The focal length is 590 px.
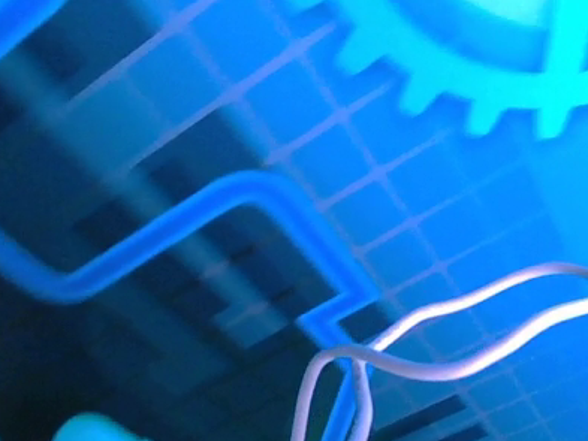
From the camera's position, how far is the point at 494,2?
10.05 inches

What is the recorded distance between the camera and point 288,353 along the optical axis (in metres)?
0.366

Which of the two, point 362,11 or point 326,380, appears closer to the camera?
point 362,11

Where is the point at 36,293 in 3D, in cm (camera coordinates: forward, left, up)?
(32.7, 14.2, -4.1)

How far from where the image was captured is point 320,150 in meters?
0.289

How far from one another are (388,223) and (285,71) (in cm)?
10.0

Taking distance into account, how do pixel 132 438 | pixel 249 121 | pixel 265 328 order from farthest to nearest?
pixel 132 438, pixel 265 328, pixel 249 121

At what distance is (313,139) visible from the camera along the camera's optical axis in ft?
0.937

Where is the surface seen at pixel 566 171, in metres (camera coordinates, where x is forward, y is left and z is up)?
(0.304, -0.143, 0.026)

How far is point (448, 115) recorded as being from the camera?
0.283 m

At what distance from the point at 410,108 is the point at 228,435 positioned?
266 millimetres

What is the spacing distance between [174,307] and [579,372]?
0.927ft

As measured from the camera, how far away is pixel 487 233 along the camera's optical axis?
324 millimetres

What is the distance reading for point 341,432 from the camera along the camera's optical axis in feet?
1.368

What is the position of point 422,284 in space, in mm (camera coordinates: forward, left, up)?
(342, -76, -38)

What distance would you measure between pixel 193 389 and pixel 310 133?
0.195m

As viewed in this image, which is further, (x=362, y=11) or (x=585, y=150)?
(x=585, y=150)

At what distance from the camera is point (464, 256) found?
1.088 feet

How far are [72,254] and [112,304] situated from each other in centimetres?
3.9

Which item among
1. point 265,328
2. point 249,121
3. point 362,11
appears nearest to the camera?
point 362,11

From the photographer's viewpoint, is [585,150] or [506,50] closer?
[506,50]

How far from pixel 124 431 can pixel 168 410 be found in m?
0.031

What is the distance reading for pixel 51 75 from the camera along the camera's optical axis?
26.0 centimetres
